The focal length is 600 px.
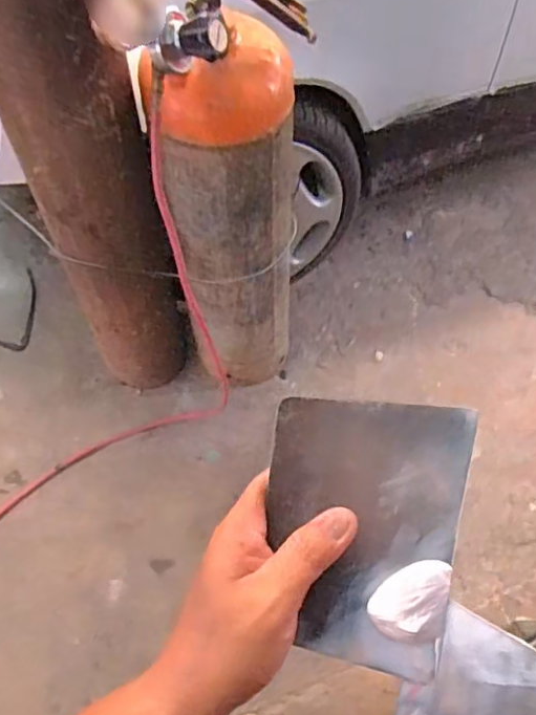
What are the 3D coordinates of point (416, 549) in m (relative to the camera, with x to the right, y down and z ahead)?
(0.075, 0.097, 0.289)

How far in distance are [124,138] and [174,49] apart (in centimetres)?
21.7

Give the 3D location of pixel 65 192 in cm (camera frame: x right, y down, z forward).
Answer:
(-35.1, -28.3, 111.5)

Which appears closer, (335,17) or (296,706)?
(296,706)

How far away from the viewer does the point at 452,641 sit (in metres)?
0.28

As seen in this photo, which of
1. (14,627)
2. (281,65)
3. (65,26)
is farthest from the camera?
(14,627)

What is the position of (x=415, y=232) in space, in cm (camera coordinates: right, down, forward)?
(49.4, -40.6, 201.3)

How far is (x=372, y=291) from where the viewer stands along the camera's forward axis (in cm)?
185.9

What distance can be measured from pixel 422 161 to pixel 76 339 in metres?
1.09

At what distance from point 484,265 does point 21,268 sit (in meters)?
1.45

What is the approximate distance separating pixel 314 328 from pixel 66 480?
0.81 meters

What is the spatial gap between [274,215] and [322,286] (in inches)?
25.72

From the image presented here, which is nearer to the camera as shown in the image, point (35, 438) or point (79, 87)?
point (79, 87)

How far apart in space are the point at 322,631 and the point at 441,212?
192.3 centimetres

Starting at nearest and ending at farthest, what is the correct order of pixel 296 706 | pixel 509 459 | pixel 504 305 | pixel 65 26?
pixel 65 26 → pixel 296 706 → pixel 509 459 → pixel 504 305

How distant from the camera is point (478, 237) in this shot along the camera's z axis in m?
2.01

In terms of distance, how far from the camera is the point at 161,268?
128.9cm

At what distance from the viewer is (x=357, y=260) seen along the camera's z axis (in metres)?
1.90

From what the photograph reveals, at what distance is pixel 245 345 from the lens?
151.4cm

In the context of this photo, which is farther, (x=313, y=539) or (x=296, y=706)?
(x=296, y=706)

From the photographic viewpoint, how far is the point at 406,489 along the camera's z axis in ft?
0.95

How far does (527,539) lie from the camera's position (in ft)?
4.75

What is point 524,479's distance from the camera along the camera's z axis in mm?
1524
